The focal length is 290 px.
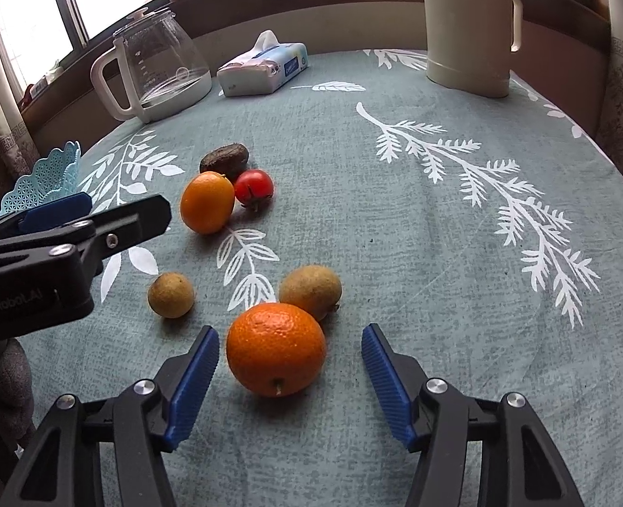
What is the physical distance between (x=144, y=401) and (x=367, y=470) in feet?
0.276

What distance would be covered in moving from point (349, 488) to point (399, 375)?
0.053m

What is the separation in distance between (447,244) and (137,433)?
6.43 inches

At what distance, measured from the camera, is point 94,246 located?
75mm

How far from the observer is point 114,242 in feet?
0.292

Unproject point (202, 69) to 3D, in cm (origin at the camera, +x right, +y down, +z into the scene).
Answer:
(-18.3, -32.1, 39.8)

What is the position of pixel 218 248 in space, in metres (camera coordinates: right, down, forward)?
(-0.060, -0.003, 0.178)

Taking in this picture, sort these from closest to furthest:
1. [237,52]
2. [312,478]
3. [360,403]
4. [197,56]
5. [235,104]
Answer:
[312,478] < [360,403] < [235,104] < [197,56] < [237,52]

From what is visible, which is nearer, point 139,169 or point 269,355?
point 269,355

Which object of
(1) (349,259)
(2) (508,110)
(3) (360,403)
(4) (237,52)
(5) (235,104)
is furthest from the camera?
(4) (237,52)

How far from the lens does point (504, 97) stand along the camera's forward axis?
0.903ft

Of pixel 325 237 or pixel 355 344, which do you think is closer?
pixel 355 344

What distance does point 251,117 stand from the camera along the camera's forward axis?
29.2cm

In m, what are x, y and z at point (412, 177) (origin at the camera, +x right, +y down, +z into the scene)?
(0.071, -0.052, 0.187)

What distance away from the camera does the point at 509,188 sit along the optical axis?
170 mm

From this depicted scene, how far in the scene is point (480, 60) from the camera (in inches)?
9.86

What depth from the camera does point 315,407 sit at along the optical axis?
0.108m

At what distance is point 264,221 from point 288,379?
0.113m

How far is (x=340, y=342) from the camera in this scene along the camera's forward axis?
0.127m

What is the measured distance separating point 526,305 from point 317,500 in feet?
0.435

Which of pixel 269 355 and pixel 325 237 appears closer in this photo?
pixel 269 355

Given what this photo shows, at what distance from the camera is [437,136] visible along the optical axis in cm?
22.0

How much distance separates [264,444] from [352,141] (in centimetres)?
22.6
